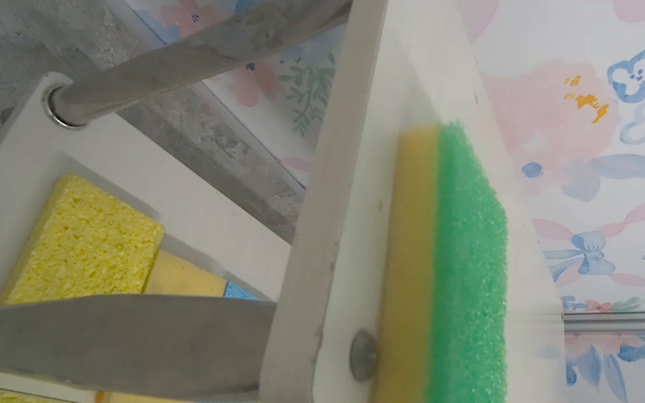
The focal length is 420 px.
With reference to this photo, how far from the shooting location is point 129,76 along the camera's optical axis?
1.002 feet

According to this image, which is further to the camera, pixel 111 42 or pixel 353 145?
pixel 111 42

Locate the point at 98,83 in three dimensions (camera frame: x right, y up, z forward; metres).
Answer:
(-0.144, 0.071, 0.324)

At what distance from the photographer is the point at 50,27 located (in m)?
0.426

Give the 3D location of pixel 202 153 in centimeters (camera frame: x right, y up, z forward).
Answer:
(-13.2, 4.9, 53.0)

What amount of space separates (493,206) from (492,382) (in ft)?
0.213

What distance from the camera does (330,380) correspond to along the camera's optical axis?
98mm

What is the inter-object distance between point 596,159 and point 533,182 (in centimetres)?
8.7

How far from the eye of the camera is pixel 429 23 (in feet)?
0.596

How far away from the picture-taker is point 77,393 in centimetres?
32.3

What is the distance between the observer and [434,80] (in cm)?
18.0

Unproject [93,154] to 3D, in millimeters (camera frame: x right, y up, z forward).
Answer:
(-168, 31, 365)

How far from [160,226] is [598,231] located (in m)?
0.608

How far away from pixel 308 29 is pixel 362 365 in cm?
16.7

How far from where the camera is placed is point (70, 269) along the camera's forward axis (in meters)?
0.322

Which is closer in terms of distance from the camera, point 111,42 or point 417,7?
point 417,7

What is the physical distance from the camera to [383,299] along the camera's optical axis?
4.76 inches

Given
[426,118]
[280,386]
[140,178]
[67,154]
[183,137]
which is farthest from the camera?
[183,137]

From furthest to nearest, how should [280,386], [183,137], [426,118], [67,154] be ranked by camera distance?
[183,137], [67,154], [426,118], [280,386]

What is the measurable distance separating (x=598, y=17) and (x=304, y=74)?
1.028 ft

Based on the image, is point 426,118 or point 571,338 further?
point 571,338

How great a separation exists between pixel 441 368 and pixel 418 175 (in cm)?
5.6

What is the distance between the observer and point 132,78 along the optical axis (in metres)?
0.304
